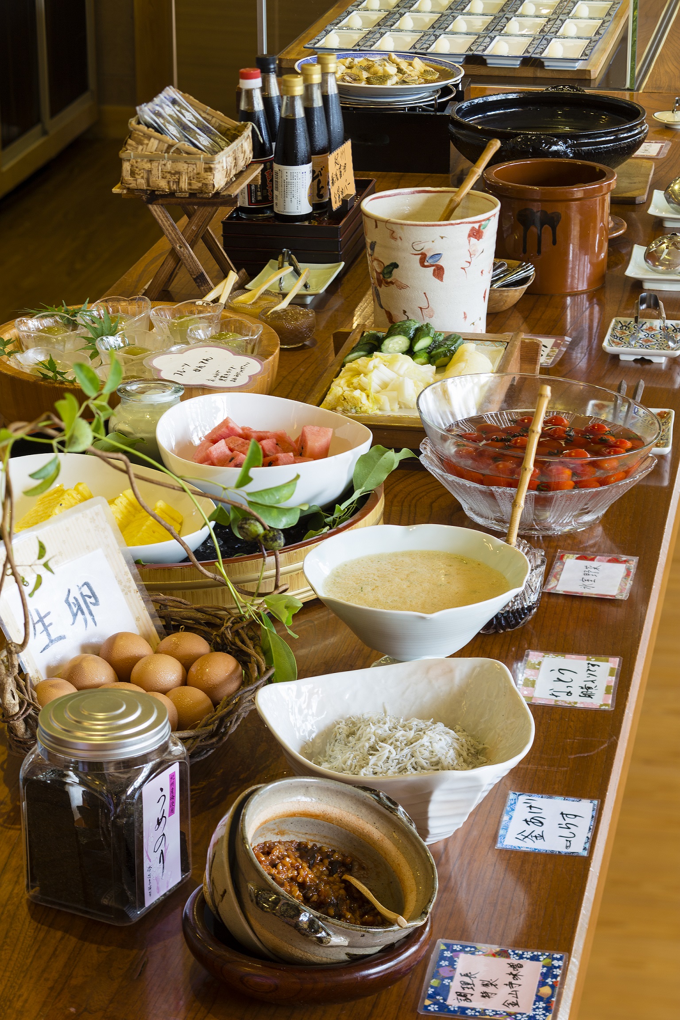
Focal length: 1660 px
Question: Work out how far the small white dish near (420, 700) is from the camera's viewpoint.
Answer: The camera is 1.31 m from the small white dish near (420, 700).

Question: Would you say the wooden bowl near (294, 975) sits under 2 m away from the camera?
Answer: Yes

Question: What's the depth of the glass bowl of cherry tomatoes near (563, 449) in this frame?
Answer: The glass bowl of cherry tomatoes near (563, 449) sits about 1.66 m away.

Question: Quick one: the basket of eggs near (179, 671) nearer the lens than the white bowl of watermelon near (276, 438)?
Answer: Yes

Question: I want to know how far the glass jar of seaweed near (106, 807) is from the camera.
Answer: That's 1.15 m.

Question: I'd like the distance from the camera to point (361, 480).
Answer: Depth: 1.61 m.

